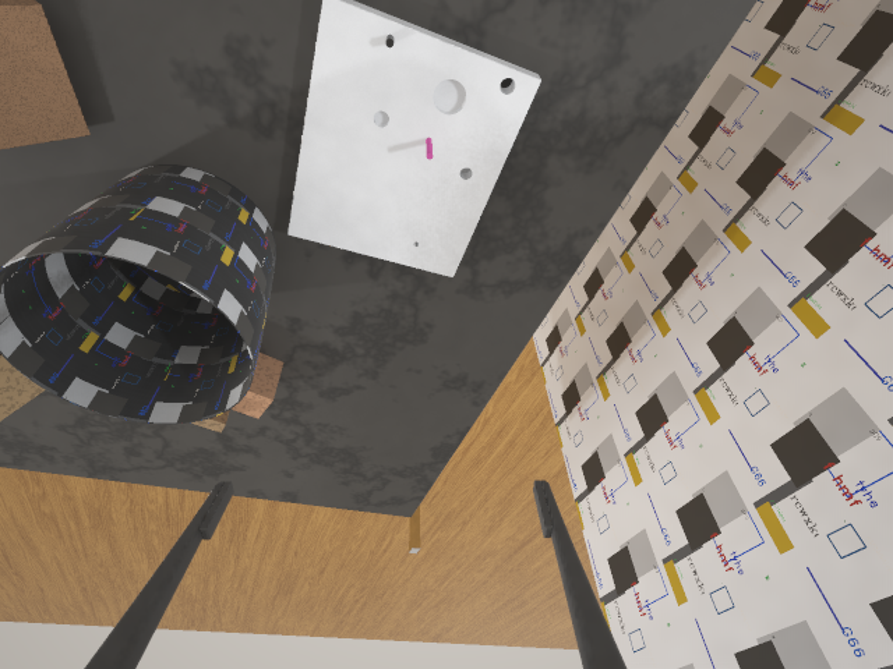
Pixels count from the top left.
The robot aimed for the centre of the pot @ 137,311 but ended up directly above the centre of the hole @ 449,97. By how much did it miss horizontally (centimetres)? Roughly 23.7 cm
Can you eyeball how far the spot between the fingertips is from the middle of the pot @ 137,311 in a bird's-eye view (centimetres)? Roughly 18.6 cm
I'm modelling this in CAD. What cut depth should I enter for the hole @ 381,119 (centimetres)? Roughly 0.5 cm
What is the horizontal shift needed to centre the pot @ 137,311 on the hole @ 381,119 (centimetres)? Roughly 19.0 cm
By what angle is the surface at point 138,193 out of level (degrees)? Roughly 84°
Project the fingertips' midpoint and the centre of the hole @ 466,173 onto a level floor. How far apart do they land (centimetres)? Roughly 4.9 cm
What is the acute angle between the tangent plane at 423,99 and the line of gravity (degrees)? Roughly 90°
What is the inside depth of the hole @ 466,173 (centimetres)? Roughly 1.1 cm
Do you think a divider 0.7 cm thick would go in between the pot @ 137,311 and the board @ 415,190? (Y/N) Y
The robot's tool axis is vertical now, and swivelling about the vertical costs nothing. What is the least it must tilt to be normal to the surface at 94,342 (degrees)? Roughly 85°
